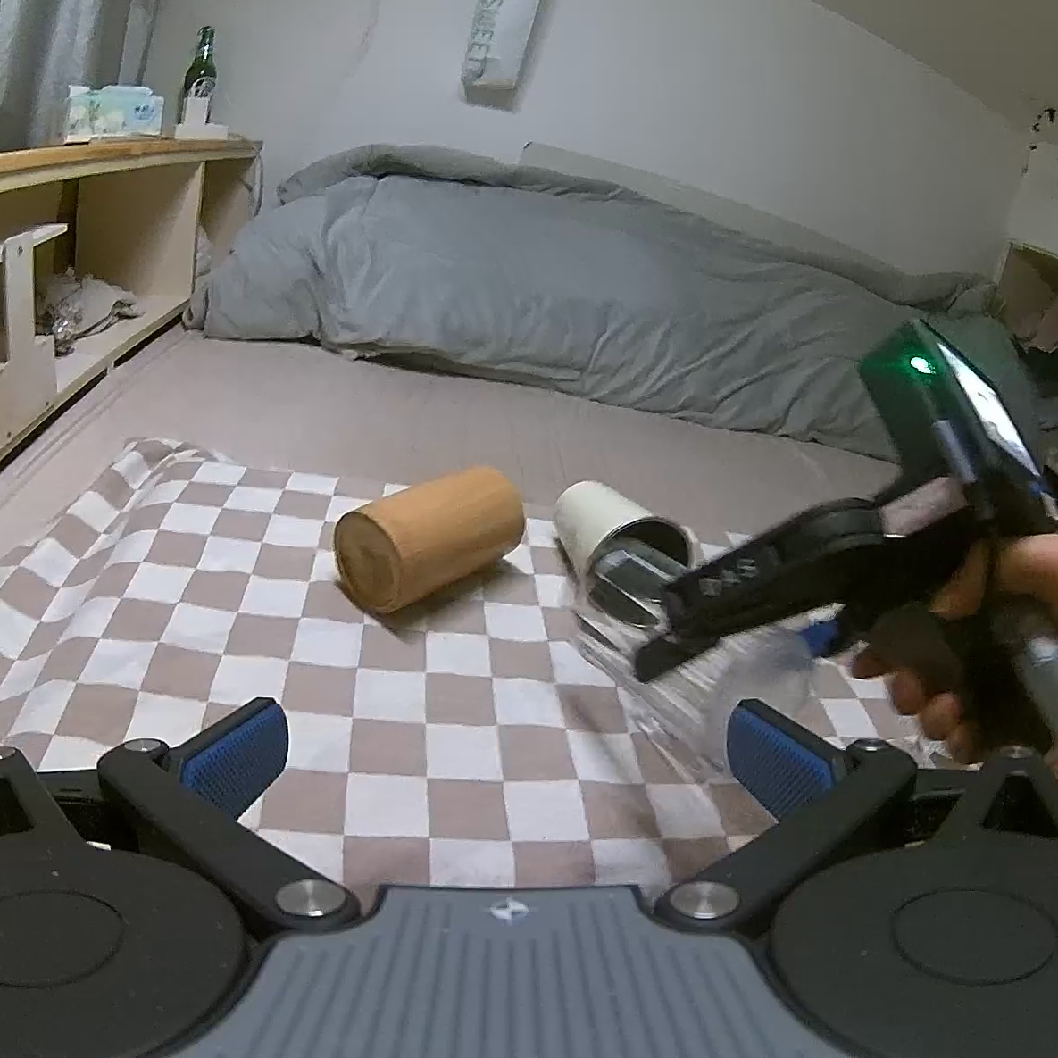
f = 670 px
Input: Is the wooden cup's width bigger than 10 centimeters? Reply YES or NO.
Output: NO.
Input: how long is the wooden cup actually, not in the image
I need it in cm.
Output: 13.7
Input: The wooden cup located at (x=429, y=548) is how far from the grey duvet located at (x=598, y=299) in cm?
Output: 83.6
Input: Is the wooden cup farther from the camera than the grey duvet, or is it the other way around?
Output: grey duvet
